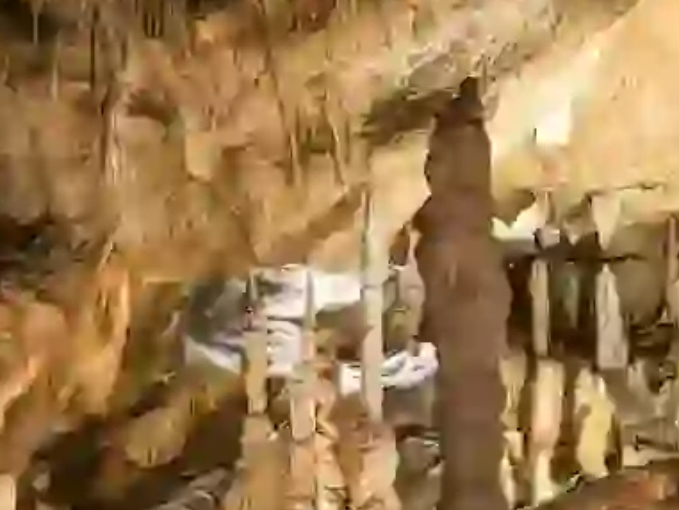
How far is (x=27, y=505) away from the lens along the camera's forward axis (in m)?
9.20

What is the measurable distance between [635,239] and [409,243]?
6.11ft

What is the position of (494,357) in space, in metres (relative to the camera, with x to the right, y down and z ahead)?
(0.38, 0.25, 4.74)

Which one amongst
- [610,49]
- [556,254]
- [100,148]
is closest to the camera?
[100,148]

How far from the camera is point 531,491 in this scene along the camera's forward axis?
9.62 m

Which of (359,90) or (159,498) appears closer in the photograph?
(359,90)

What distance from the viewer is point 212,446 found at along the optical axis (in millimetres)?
10542

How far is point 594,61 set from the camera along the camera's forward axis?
30.1 feet

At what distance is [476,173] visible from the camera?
4.82 m

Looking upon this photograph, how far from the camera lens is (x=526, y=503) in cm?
955

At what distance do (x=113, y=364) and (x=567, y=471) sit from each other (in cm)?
256

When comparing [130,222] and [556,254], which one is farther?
[556,254]

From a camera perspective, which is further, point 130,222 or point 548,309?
point 548,309

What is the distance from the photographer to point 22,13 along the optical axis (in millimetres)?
7531

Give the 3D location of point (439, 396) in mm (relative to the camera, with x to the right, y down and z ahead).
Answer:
(245, 349, 4729)

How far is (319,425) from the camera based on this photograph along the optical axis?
9.06m

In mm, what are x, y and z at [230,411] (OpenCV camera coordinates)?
(-613, 879, 10793)

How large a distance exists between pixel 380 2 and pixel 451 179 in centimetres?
248

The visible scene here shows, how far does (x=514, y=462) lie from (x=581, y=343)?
1389 millimetres

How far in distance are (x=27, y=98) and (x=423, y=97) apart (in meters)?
1.64

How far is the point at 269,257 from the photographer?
885cm

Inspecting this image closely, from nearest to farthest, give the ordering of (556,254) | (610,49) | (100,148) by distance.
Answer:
(100,148)
(610,49)
(556,254)

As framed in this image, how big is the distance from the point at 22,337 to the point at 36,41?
116cm
